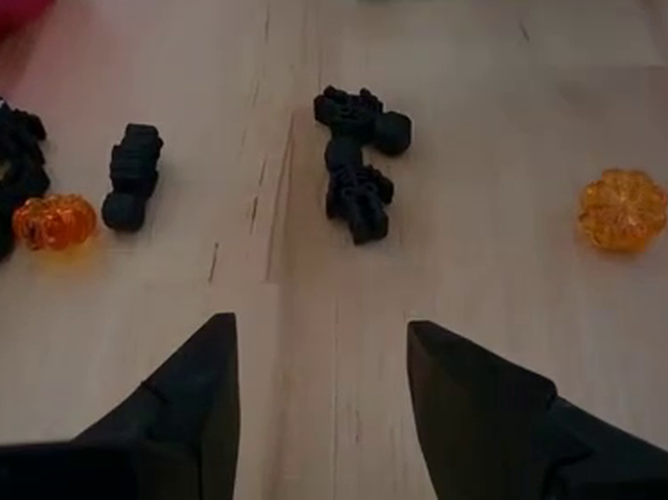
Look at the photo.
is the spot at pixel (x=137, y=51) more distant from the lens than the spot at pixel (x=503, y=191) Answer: yes
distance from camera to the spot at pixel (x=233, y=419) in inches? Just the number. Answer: 3.2
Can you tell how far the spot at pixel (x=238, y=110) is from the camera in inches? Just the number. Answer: 8.1
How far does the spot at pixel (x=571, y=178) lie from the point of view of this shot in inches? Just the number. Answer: 7.3
